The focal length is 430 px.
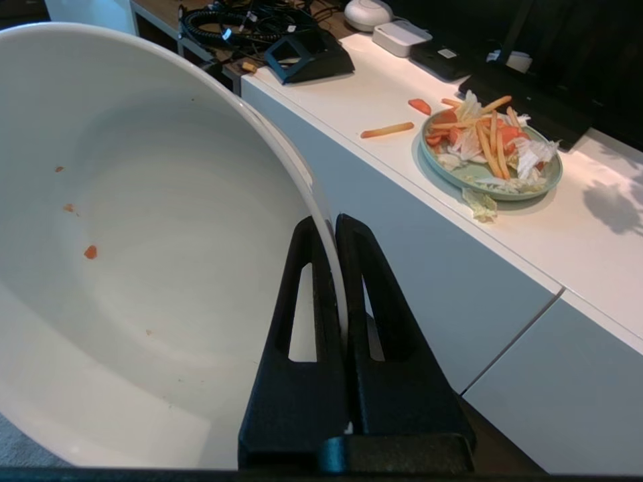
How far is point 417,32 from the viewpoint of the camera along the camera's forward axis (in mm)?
860

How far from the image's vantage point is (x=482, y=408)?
0.701m

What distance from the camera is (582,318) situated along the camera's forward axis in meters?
0.488

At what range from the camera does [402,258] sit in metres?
0.656

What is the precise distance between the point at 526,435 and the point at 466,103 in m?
0.509

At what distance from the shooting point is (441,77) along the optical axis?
2.593ft

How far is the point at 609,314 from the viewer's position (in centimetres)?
48.8

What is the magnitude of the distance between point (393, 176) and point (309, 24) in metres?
0.425

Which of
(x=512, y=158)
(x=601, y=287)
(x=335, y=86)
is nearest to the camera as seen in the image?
(x=601, y=287)

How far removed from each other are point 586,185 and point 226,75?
0.601 meters

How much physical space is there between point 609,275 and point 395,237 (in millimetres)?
265

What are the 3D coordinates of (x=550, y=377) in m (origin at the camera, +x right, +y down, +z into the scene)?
(0.292, 0.176, 0.565)

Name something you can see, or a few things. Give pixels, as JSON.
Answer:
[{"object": "bowl", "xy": [89, 268]}]

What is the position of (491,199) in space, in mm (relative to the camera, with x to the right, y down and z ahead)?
(216, -52, 561)

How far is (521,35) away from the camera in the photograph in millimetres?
767

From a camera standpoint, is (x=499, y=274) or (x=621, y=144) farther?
(x=621, y=144)

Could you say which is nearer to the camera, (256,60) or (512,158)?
(512,158)

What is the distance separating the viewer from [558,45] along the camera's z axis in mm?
734
